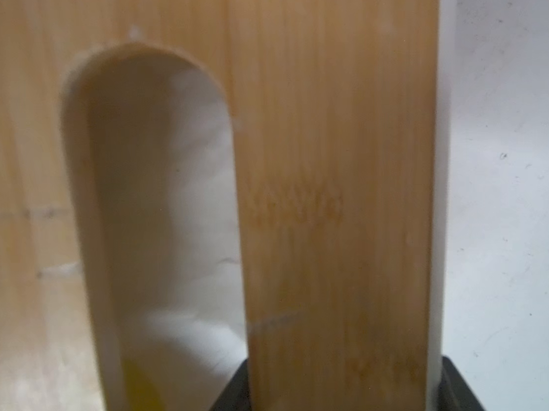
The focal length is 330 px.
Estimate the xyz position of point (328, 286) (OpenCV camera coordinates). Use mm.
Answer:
(12, 16, 69)

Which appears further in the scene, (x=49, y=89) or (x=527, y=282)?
(x=527, y=282)

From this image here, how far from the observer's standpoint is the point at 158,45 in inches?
2.67

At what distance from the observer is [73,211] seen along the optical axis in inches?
3.19

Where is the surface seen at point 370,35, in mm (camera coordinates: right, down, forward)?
(19, -31, 60)

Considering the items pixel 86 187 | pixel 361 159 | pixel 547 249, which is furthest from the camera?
pixel 547 249

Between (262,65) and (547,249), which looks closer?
(262,65)

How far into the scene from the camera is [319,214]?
0.07 m

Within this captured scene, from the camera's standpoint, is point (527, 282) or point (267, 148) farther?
point (527, 282)

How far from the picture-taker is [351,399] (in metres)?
0.07

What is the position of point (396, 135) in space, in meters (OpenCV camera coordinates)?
(0.025, -0.013, 0.063)

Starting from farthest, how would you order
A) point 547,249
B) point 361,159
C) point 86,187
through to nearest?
point 547,249 → point 86,187 → point 361,159

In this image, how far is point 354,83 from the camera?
6.3 cm

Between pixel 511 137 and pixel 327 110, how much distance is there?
0.15m

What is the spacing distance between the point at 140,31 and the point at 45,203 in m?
0.04

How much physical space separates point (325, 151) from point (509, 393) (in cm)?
25.4

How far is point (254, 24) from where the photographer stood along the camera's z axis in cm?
6.4

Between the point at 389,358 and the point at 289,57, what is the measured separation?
6.2 cm

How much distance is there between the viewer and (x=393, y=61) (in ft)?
0.20

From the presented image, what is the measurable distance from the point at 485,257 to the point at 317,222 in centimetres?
16.1

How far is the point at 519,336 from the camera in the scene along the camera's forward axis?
19.7cm

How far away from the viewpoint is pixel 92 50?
7.0 centimetres
